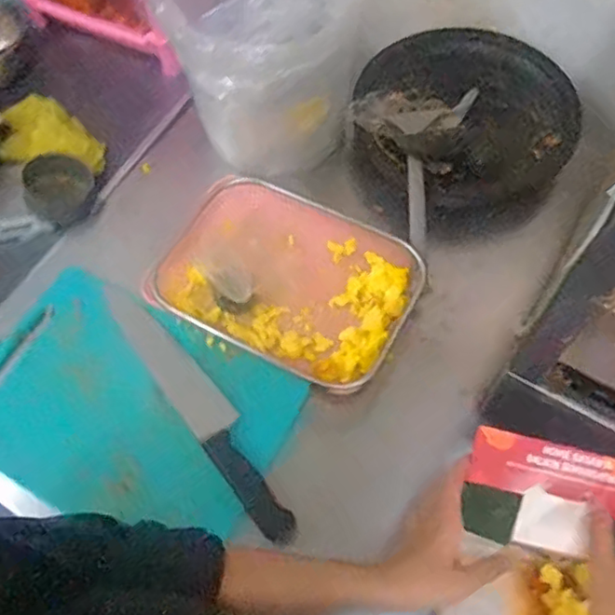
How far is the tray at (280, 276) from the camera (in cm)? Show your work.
Opposite edges: (184, 228), (398, 334)
Real span ≈ 29.1 cm
Span in pixels = √((398 − 184)² + (334 − 228)²) = 239 px
Focal length ≈ 620 px
Depth = focal length × real span / span in pixels = 620 × 29.1 / 239 = 75.5 cm
